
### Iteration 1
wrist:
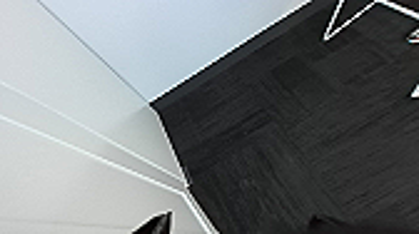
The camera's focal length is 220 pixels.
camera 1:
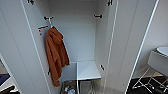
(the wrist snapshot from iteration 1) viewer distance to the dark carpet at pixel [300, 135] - 1019 millimetres

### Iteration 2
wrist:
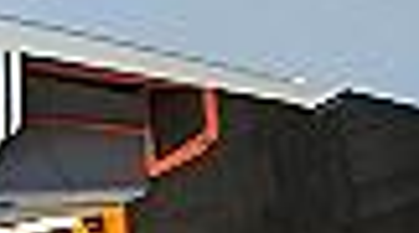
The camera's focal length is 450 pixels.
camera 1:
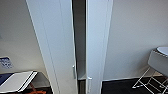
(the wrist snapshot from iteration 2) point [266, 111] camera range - 1427 millimetres
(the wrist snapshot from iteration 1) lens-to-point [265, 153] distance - 1037 millimetres
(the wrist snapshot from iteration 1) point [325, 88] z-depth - 1079 millimetres
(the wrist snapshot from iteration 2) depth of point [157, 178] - 1940 millimetres
